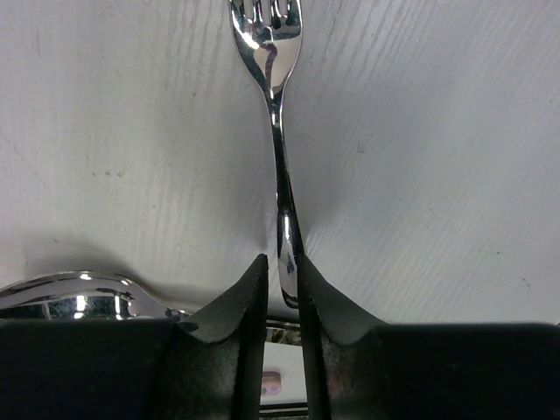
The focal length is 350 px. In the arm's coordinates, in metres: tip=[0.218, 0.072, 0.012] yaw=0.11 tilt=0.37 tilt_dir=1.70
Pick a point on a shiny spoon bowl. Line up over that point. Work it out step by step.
Shiny spoon bowl: at (70, 293)
Spot straight below the gripper: (283, 250)
Error right in the picture ≈ -0.088 m
Error up in the picture ≈ -0.008 m
Picture right, in the arm's axes = (cos(yaw), sin(yaw)) = (cos(0.11), sin(0.11)) = (0.994, 0.110)
Picture up, in the arm's axes = (-sin(yaw), cos(yaw)) = (-0.110, 0.994)
Move = error right × picture right + error up × picture up = -0.088 × (0.994, 0.110) + (-0.008) × (-0.110, 0.994) = (-0.087, -0.018) m
New position = tip + move = (0.218, 0.072) + (-0.087, -0.018) = (0.131, 0.054) m
Length of the move = √((-0.087)² + (-0.018)²) = 0.089 m
Lined up to begin with (within 0.02 m)? 0.089 ≥ 0.02, so no
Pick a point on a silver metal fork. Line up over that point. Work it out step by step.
Silver metal fork: at (278, 131)
Spot straight below the gripper: (283, 250)
Error right in the picture ≈ -0.001 m
Error up in the picture ≈ 0.053 m
Picture right, in the arm's axes = (cos(yaw), sin(yaw)) = (cos(0.11), sin(0.11)) = (0.994, 0.110)
Picture up, in the arm's axes = (-sin(yaw), cos(yaw)) = (-0.110, 0.994)
Move = error right × picture right + error up × picture up = -0.001 × (0.994, 0.110) + 0.053 × (-0.110, 0.994) = (-0.007, 0.053) m
New position = tip + move = (0.218, 0.072) + (-0.007, 0.053) = (0.211, 0.125) m
Length of the move = √((-0.007)² + 0.053²) = 0.053 m
Lined up to begin with (within 0.02 m)? 0.053 ≥ 0.02, so no
